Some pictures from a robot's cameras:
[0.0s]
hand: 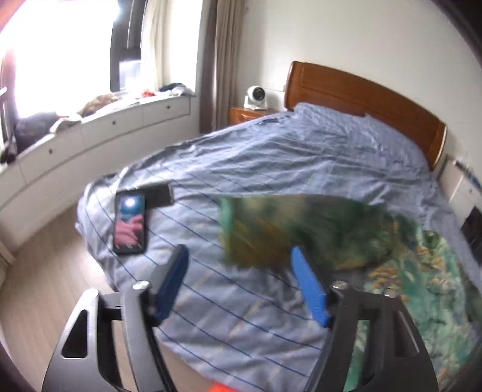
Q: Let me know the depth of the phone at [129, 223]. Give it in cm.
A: 35.9
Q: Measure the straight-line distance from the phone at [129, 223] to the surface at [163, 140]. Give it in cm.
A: 162.6
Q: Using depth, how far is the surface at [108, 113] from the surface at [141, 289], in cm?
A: 168.0
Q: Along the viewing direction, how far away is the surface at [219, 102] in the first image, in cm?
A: 190.9
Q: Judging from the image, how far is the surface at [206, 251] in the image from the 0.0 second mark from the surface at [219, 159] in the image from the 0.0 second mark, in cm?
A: 37.1
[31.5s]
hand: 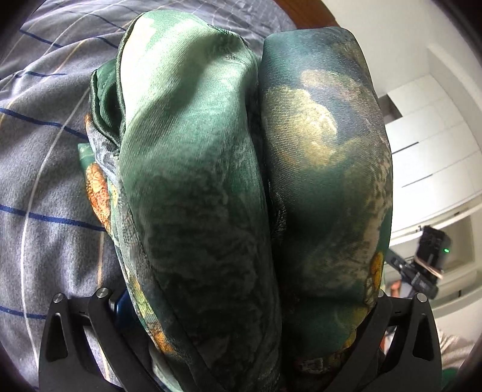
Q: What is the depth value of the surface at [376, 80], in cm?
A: 154.4
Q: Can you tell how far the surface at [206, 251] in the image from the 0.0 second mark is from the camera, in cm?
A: 33.4
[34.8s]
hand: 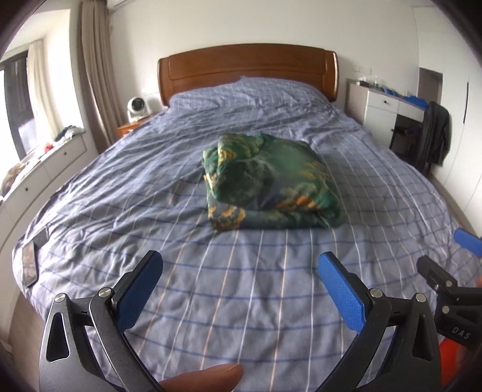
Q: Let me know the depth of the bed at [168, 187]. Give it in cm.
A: 45.0
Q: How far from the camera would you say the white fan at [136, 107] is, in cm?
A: 164.0
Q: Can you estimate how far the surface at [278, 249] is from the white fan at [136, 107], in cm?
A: 211.1
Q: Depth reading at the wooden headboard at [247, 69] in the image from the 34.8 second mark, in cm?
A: 140.6
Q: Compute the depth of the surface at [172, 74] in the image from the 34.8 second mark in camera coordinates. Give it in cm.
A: 144.9
